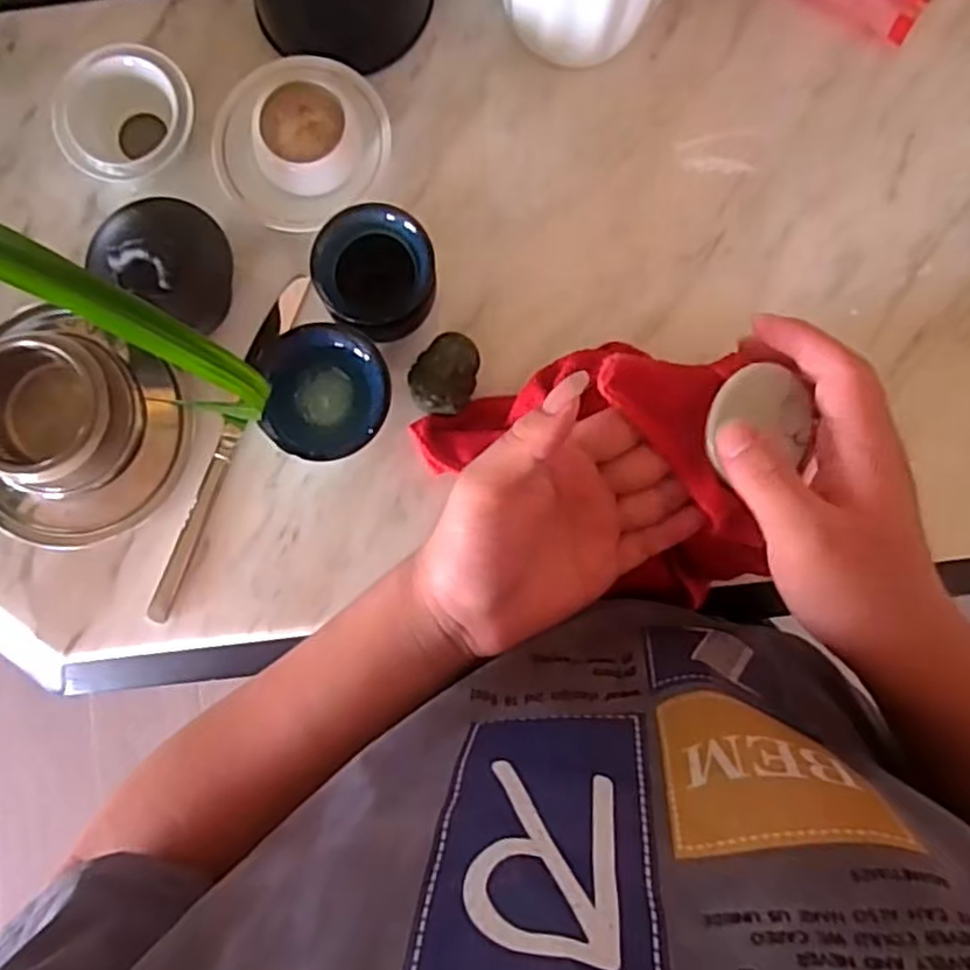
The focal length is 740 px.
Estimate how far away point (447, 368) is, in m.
0.382
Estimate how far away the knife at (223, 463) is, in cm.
41.7
